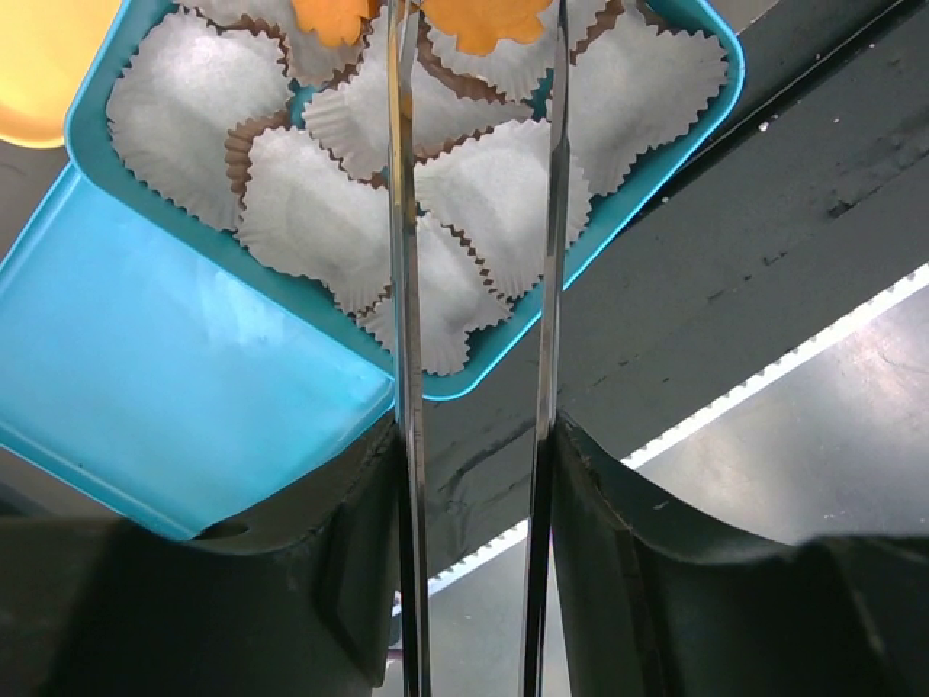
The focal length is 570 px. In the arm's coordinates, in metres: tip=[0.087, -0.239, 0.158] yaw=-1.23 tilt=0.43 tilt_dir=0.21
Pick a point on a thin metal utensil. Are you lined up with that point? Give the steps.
Thin metal utensil: pixel (559, 159)
Where the gripper would land: (462, 275)
Gap right in the image: about 0.042 m
Gap up in the image: about 0.051 m
Image right, in the arm's axes = (cos(yaw), sin(yaw)) = (cos(-1.23), sin(-1.23)) = (0.334, -0.942)
Image up, in the arm's axes = (-sin(yaw), cos(yaw)) = (0.942, 0.334)
Move = gap right * image right + gap up * image up = 0.042 * (0.334, -0.942) + 0.051 * (0.942, 0.334) = (0.062, -0.023) m
Target = tip + move = (0.087, -0.239) + (0.062, -0.023) = (0.149, -0.262) m
Length of the move = sqrt(0.062^2 + (-0.023)^2) = 0.066 m
Lined up (within 0.02 m)? 0.066 >= 0.02, so no
